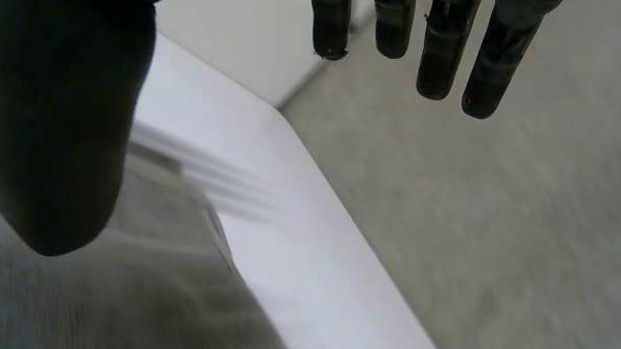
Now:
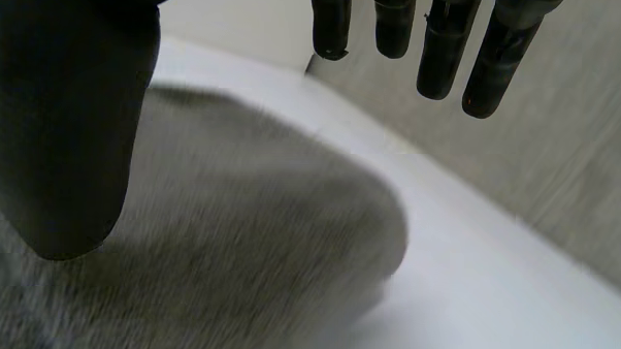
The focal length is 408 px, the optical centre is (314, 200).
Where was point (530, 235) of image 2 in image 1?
[420, 334]
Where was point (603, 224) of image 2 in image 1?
[482, 345]
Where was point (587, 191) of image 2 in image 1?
[479, 311]
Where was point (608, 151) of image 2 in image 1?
[505, 283]
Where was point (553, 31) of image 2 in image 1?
[495, 164]
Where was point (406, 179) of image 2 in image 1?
[330, 249]
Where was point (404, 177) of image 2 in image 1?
[329, 247]
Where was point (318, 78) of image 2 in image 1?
[287, 118]
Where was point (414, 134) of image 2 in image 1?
[354, 204]
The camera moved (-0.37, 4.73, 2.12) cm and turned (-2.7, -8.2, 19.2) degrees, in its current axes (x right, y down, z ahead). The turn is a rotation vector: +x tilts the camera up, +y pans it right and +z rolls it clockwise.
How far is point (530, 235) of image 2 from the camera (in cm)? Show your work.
Match in image 1: (420, 334)
Lens distortion: small
Corrected for the turn = (420, 334) rotated by (2.7, 8.2, -19.2) degrees = (520, 266)
Disparity in y = 266 - 235 = 31 px
Pixels from centre = 266 - 200 = 66 px
Depth = (focal length * move down - pixels from centre * move ahead) / disparity = (408 * 4.73 - 66 * 2.12) / 31 = (1929.84 - 139.92) / 31 = 1789.92 / 31 = 57.7 cm
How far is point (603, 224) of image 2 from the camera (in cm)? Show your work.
Match in image 1: (482, 345)
Lens distortion: small
Corrected for the turn = (482, 345) rotated by (2.7, 8.2, -19.2) degrees = (591, 258)
Disparity in y = 258 - 224 = 34 px
Pixels from centre = 258 - 200 = 58 px
Depth = (focal length * move down - pixels from centre * move ahead) / disparity = (408 * 4.73 - 58 * 2.12) / 34 = (1929.84 - 122.96) / 34 = 1806.88 / 34 = 53.1 cm
